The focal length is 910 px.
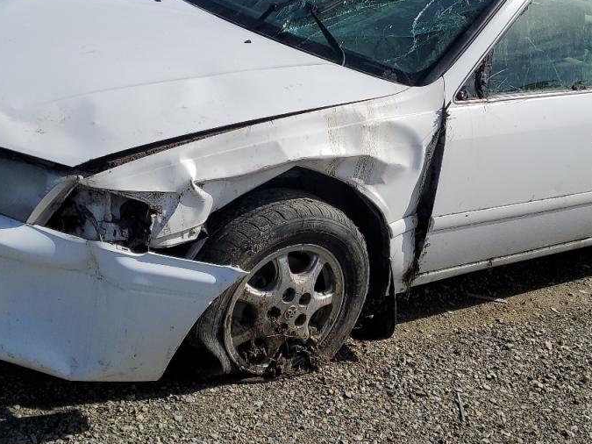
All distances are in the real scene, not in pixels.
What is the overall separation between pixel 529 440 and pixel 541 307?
1284 millimetres

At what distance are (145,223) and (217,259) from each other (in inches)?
11.4

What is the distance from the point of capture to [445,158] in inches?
134

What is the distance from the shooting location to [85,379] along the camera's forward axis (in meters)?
2.74

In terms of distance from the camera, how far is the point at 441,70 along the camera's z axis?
11.3 ft

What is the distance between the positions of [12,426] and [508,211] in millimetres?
2086

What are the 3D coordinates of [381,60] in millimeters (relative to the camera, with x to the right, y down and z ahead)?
(336, -632, 3505)

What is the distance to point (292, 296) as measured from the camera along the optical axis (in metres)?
3.16

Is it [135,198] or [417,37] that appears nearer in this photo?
[135,198]

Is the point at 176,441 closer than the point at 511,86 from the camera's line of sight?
Yes

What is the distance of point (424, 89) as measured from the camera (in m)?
3.35

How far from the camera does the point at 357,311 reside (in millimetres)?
3385

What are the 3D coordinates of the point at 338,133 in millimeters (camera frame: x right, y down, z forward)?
(147, -300, 3071)

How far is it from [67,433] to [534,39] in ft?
7.92

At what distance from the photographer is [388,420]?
3201 millimetres

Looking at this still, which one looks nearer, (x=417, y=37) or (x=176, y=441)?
(x=176, y=441)

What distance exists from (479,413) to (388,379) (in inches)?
14.1

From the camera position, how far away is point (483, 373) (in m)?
3.66

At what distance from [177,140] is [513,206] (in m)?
1.65

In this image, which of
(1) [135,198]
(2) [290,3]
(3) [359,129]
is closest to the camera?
(1) [135,198]

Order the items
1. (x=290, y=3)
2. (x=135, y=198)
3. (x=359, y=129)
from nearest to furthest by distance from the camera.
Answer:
1. (x=135, y=198)
2. (x=359, y=129)
3. (x=290, y=3)

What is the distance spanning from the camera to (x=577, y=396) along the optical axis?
3.63 meters

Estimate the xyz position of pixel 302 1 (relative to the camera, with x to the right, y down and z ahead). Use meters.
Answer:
(0.03, -0.95, 3.88)
